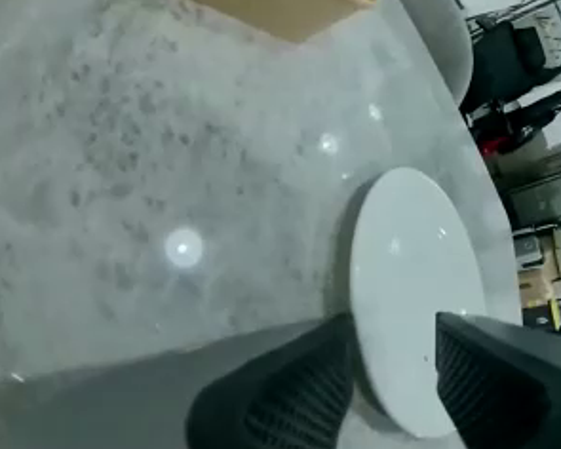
the plate z distance from camera: 14cm
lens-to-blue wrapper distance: no blue wrapper visible
